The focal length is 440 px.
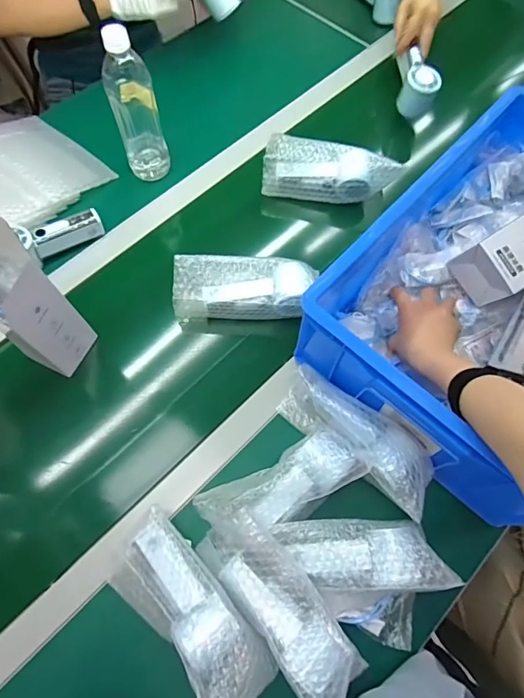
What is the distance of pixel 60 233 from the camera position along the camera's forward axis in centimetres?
64.9

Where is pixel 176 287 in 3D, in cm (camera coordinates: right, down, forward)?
(-11.4, -8.2, 59.4)

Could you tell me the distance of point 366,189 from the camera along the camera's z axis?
2.288ft

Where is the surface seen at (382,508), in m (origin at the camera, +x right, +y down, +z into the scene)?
(0.143, 0.190, 0.531)

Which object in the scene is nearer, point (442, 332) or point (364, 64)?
point (442, 332)

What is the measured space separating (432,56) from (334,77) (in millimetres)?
598

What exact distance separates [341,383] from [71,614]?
0.407 m

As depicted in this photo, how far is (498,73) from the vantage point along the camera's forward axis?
1122mm

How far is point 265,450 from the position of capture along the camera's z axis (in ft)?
1.874

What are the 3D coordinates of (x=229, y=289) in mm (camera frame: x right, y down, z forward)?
(-44, -81, 605)

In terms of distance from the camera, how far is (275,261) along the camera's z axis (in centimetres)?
61.2

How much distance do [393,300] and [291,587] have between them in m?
0.363

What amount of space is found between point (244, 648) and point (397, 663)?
0.564ft

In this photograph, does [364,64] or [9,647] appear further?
[364,64]

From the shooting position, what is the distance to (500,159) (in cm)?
63.2

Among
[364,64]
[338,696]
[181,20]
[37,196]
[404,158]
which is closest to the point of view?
[338,696]

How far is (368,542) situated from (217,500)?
171 mm

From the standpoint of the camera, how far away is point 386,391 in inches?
18.50

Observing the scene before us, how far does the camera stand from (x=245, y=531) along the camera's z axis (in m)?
0.461

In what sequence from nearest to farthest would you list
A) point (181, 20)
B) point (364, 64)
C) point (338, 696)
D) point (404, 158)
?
point (338, 696), point (364, 64), point (404, 158), point (181, 20)

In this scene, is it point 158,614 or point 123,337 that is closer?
point 158,614

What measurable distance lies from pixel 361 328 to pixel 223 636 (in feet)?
1.261

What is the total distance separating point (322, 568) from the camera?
18.73 inches
